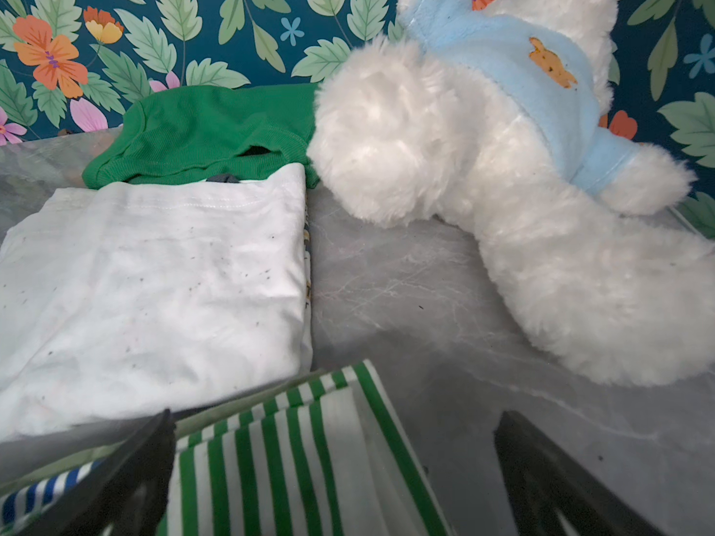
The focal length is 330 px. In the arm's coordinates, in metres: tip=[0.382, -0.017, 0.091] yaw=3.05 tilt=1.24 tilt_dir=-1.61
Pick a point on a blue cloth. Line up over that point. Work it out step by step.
Blue cloth: pixel (492, 44)
Where the gripper would land: (346, 492)
Error right in the image ≈ 0.100 m
Error up in the image ≈ 0.181 m
Image right, in the arm's axes = (cos(yaw), sin(yaw)) = (cos(3.05), sin(3.05)) = (-0.996, 0.091)
Image up, in the arm's axes = (-sin(yaw), cos(yaw)) = (-0.091, -0.996)
Move = error right × image right + error up × image up = 0.100 × (-0.996, 0.091) + 0.181 × (-0.091, -0.996) = (-0.116, -0.171) m
Goal = tip + move = (0.382, -0.017) + (-0.116, -0.171) = (0.266, -0.188) m
Length of the move = √((-0.116)² + (-0.171)²) = 0.207 m
Lined up before the move (within 0.02 m)? 0.207 ≥ 0.02, so no
